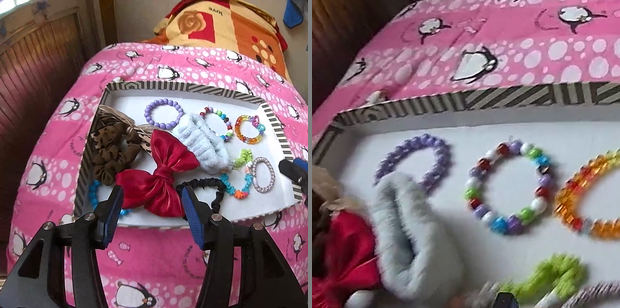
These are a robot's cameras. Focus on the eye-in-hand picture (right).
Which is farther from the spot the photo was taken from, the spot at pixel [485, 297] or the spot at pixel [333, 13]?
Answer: spot at pixel [333, 13]
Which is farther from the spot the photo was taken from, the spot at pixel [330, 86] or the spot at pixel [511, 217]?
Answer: spot at pixel [330, 86]
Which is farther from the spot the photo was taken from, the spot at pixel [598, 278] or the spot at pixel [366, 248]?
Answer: spot at pixel [366, 248]
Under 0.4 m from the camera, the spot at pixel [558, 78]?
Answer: yep
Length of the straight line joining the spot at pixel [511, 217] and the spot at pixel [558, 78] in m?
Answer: 0.143
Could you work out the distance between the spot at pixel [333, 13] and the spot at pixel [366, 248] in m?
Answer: 0.513
